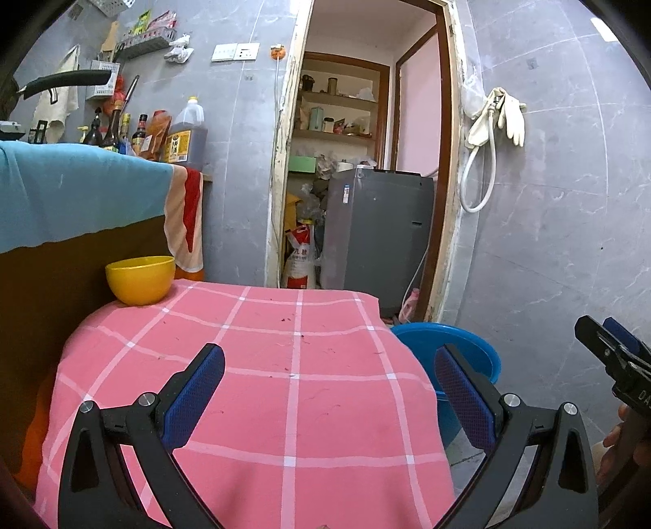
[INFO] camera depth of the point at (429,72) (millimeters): 1184
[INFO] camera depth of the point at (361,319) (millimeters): 378
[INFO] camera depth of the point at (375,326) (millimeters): 361
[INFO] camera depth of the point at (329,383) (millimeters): 242
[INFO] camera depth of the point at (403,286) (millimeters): 1409
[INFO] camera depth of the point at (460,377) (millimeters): 82
